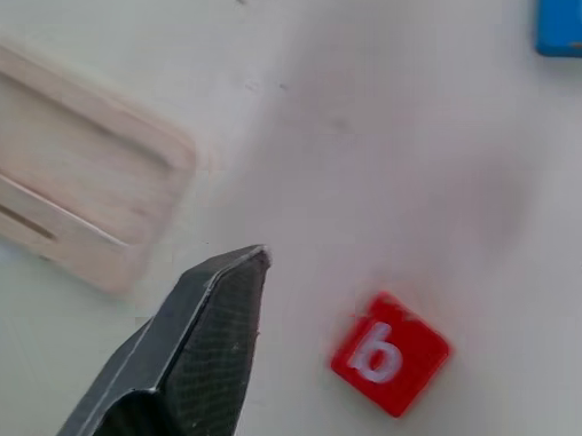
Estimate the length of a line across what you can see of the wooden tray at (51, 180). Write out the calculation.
Actual size ≈ 6.0 cm
Endpoints: (20, 243), (98, 91)
Size in pixels = √((98 − 20)² + (243 − 91)²) = 171 px
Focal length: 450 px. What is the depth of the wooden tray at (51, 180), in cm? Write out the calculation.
Depth = focal length × actual size / size in pixels = 450 × 6.0 / 171 = 15.8 cm
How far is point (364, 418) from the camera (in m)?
0.150
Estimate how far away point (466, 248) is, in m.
0.152
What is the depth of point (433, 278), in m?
0.152
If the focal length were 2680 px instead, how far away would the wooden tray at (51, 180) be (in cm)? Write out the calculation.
Depth = focal length × actual size / size in pixels = 2680 × 6.0 / 171 = 94.0 cm
